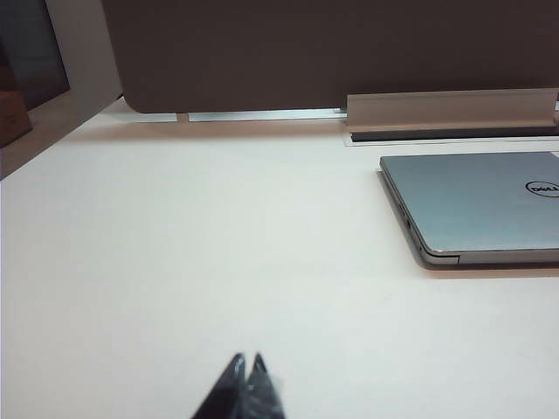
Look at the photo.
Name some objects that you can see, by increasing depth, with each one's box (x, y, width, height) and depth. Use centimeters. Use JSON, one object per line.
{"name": "silver dell laptop", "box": [380, 152, 179, 115], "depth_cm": 40.7}
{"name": "dark brown desk divider", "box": [104, 0, 455, 113], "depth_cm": 70.8}
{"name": "brown cardboard box", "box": [0, 91, 31, 57], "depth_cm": 271.6}

